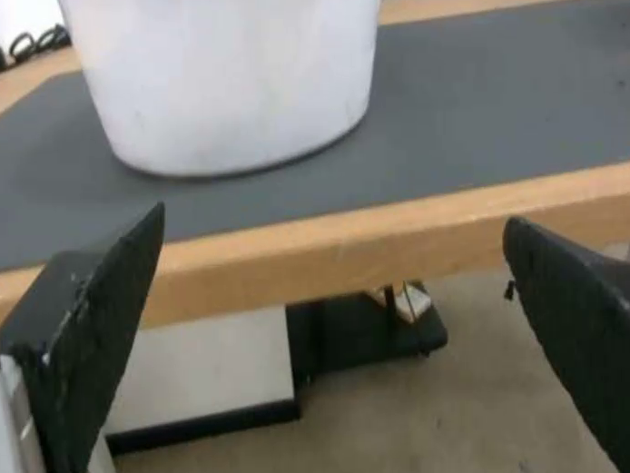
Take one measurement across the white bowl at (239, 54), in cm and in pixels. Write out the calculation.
True size ≈ 18.3 cm
Edge pixels: (88, 84), (376, 28)
Size in the image = sqrt((376 - 88)^2 + (84 - 28)^2) = 293 px
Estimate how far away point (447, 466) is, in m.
1.01
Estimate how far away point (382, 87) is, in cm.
38.2
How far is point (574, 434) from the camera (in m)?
1.03
